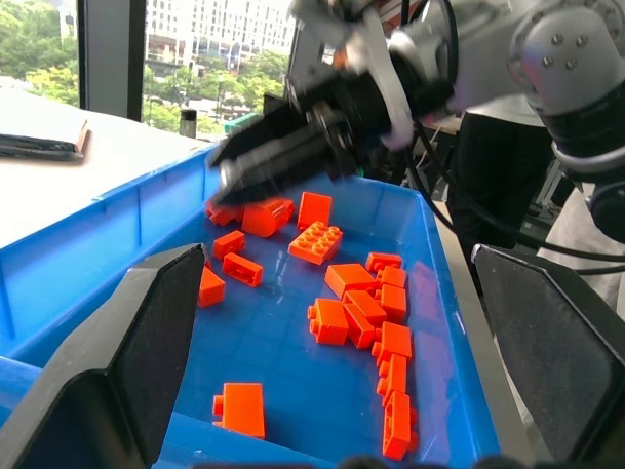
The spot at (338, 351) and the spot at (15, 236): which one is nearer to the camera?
spot at (15, 236)
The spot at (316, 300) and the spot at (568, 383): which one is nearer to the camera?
spot at (568, 383)
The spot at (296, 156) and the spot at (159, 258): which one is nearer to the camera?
spot at (159, 258)
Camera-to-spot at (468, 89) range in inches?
9.3
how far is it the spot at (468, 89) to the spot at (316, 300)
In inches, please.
6.4
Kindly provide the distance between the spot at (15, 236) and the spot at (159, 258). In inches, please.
6.1
